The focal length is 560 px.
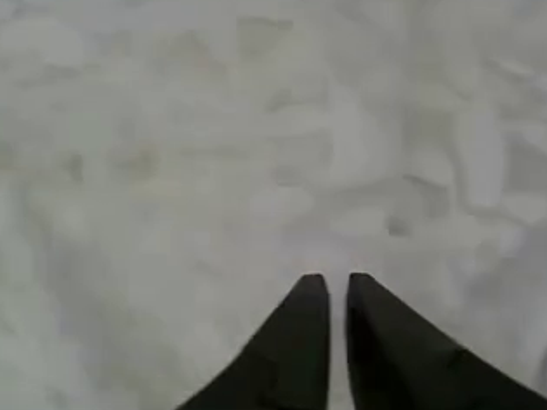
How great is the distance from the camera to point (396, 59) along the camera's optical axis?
0.168m

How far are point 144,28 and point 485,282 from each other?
0.427 feet

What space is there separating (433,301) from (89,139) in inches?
4.59

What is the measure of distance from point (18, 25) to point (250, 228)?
0.339 feet

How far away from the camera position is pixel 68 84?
0.597 ft

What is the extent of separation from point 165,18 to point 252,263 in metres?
0.083

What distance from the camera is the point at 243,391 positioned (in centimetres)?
6.3

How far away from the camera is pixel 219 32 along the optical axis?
177 mm

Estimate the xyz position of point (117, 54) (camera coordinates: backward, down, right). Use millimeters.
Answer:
(-181, -48, -50)

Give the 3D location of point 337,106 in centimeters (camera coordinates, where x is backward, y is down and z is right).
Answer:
(-17.0, -3.0, 1.9)

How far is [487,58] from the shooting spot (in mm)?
164

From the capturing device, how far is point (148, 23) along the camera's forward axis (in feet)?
0.593

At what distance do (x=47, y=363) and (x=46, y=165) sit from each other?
62mm

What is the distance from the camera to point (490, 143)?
162mm

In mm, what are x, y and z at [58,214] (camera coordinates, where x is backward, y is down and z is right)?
(-178, 3, -68)

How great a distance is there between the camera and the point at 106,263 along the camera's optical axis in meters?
0.175

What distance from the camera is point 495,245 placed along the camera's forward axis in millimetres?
159

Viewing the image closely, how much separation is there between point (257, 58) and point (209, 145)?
1.22 inches
